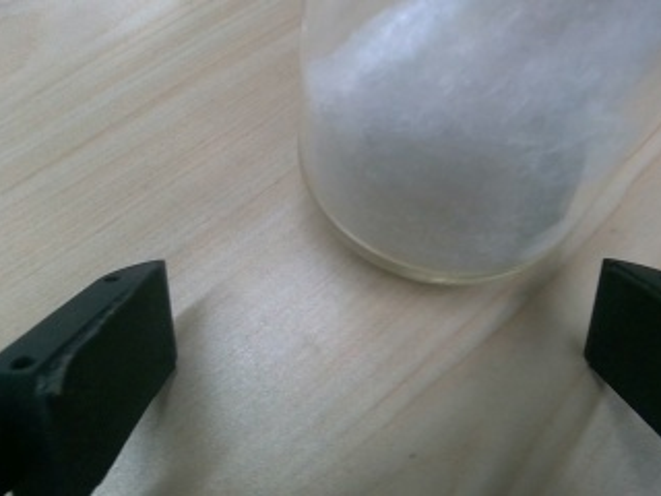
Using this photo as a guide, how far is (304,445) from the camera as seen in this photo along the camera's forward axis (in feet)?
0.363

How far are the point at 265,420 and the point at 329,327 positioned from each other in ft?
0.094

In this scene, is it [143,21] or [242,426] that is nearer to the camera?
[242,426]

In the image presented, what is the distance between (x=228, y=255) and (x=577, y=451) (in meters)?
0.105

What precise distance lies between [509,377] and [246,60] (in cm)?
13.6

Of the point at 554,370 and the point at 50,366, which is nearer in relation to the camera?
the point at 50,366

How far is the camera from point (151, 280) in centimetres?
8.4

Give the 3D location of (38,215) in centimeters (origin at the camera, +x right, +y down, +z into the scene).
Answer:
(-8.7, -1.0, 13.3)

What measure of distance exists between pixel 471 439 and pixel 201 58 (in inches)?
5.98

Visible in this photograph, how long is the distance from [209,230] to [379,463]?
0.258 ft

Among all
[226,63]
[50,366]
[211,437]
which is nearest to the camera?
[50,366]

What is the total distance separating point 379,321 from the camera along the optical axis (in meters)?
0.123

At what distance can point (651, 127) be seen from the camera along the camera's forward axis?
0.150 meters

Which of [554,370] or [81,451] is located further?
[554,370]

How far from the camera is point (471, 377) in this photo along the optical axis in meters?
0.118

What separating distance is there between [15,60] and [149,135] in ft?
0.209

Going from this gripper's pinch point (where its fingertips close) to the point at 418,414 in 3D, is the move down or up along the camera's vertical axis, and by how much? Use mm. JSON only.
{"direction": "down", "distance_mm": 35}

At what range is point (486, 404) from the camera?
0.115 meters

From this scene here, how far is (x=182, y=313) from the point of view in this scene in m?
0.123

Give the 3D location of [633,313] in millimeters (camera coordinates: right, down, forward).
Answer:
(57, 12, 83)

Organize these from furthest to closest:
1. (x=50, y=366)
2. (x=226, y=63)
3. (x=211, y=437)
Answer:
(x=226, y=63) > (x=211, y=437) > (x=50, y=366)

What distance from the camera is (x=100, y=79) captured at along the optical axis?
0.158m

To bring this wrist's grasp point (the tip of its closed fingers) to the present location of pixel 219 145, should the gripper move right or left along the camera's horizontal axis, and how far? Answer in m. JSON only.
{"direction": "left", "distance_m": 0.047}

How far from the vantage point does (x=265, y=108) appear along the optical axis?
0.153 metres

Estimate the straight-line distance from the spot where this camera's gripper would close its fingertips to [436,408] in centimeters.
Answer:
3.8

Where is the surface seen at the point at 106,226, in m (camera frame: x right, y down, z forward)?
(-0.066, -0.006, 0.133)

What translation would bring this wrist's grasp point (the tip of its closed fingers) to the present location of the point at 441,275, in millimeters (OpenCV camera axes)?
(19, 0, 8)
